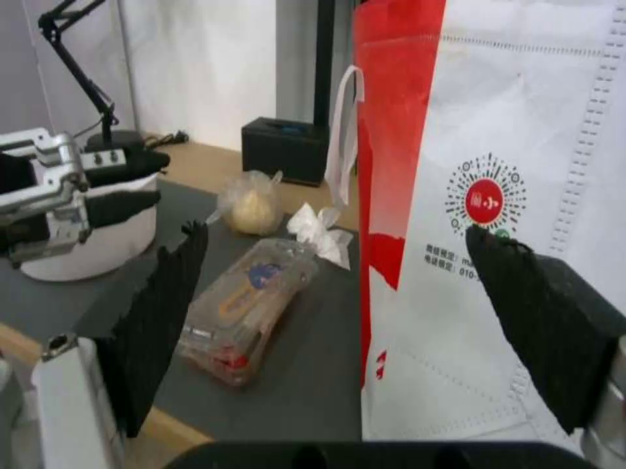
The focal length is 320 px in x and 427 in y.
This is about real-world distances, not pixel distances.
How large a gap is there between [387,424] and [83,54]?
1.266 m

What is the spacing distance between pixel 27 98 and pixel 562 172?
151.4 cm

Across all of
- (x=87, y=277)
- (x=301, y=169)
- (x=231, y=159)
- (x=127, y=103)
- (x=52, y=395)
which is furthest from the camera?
(x=127, y=103)

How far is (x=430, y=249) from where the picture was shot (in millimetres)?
224

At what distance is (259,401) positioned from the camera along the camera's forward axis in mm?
327

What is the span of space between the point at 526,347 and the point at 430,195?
133 millimetres

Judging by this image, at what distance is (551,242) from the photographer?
0.630 feet

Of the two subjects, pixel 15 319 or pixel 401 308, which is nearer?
pixel 401 308

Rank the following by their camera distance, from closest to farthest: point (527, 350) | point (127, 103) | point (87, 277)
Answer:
point (527, 350)
point (87, 277)
point (127, 103)

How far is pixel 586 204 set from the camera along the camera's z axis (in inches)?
7.18

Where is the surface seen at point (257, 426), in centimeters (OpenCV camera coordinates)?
(-5.6, 14.1, 30.6)

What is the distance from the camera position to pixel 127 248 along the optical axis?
1.563ft

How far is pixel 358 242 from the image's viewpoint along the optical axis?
589 mm

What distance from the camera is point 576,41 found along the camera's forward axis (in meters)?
0.175

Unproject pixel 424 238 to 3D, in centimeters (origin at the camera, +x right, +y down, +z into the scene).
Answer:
(7.8, 0.3, 22.5)

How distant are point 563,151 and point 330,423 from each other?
0.256m

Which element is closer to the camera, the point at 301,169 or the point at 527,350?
the point at 527,350

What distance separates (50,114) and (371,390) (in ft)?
4.826

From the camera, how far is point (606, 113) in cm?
17.3

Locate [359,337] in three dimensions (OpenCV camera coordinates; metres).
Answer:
(0.058, 0.101, 0.408)

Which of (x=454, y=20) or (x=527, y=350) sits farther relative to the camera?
(x=454, y=20)

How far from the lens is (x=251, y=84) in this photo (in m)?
0.923

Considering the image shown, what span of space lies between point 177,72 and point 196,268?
1.055 metres
